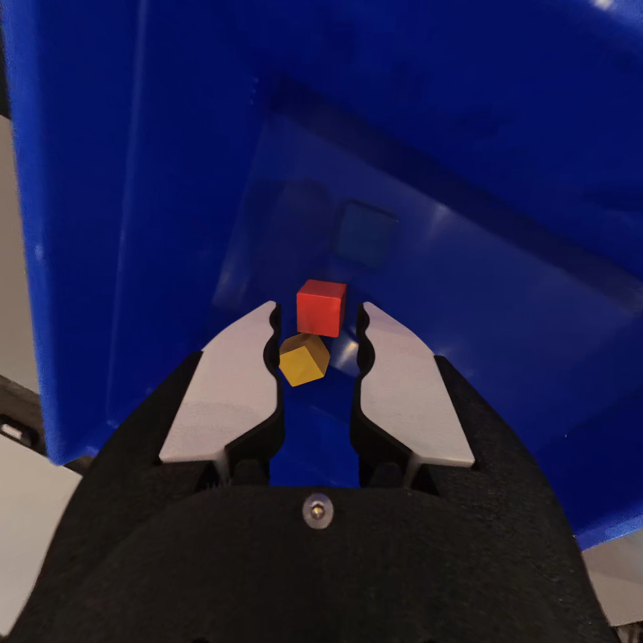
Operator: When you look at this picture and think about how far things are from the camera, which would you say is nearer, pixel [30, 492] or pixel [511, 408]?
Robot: pixel [511, 408]
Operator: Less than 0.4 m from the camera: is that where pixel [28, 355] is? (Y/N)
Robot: Y
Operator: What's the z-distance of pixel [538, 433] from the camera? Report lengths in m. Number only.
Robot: 0.190
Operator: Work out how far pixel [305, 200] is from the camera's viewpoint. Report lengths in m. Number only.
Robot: 0.152
